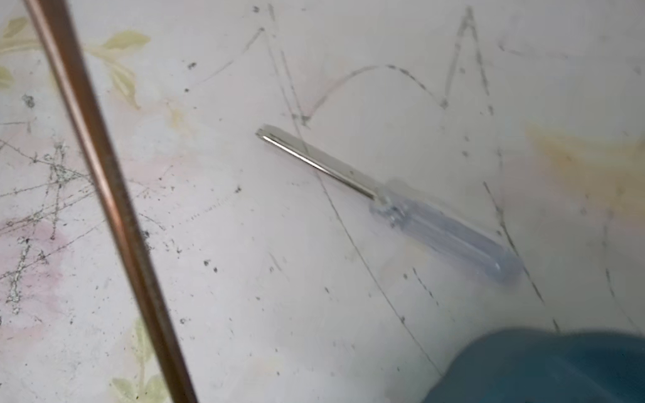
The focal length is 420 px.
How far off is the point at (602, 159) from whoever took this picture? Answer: 25.4 centimetres.
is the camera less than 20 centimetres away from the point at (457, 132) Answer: No.
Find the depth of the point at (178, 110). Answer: 23.5 centimetres.
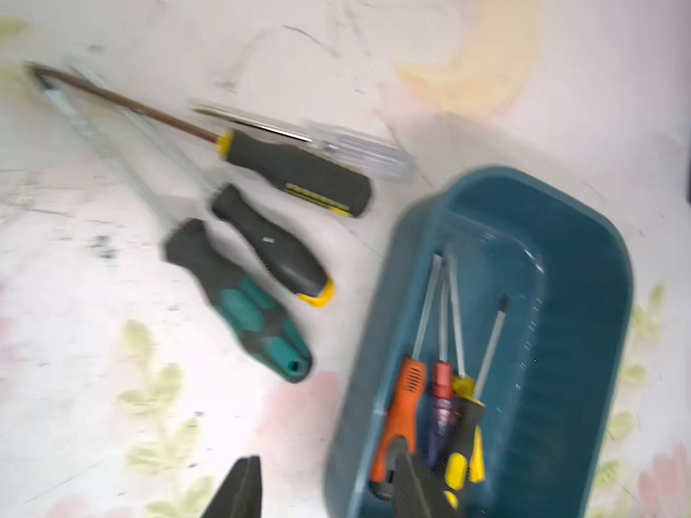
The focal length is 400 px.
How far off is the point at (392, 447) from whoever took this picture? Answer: 25.5 centimetres.
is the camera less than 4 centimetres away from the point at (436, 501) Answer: No.
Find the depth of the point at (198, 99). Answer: 22.7 centimetres.
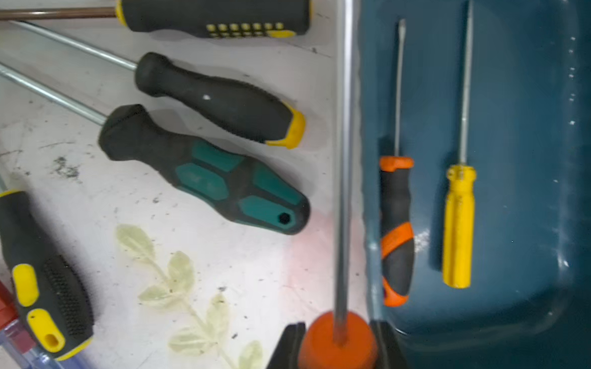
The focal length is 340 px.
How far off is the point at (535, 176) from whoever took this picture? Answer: 20.0 centimetres.
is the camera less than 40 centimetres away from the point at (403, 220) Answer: Yes.
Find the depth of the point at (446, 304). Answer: 21.3 centimetres.
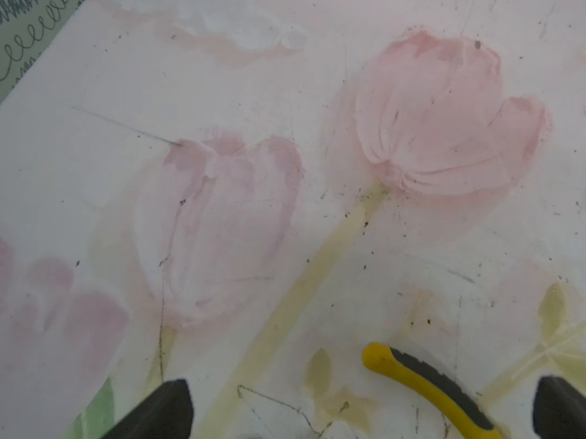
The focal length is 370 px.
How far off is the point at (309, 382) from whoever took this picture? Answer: 17.5 centimetres.
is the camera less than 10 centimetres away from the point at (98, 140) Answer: No.
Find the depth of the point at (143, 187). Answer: 22.2 centimetres.
